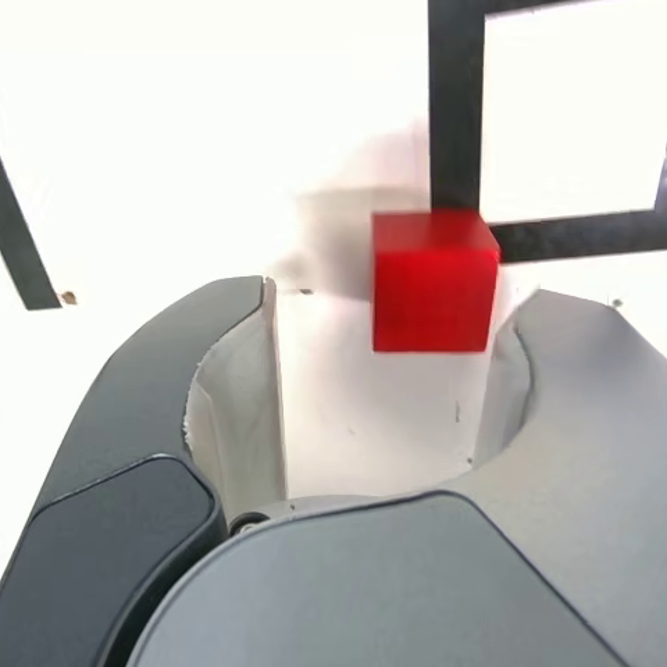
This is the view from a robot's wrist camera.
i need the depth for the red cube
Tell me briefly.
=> Around 0.176 m.
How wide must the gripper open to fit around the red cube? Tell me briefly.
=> The red cube: about 0.039 m.
